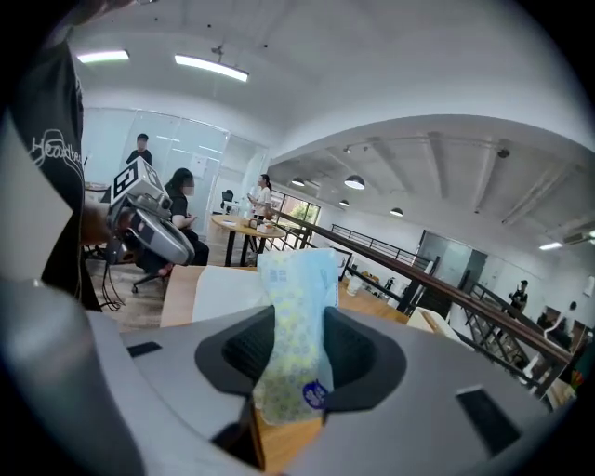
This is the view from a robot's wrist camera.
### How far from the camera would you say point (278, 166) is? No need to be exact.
5.1 m.

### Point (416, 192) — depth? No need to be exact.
4.6 m.

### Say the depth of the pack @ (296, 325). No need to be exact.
0.1 m.

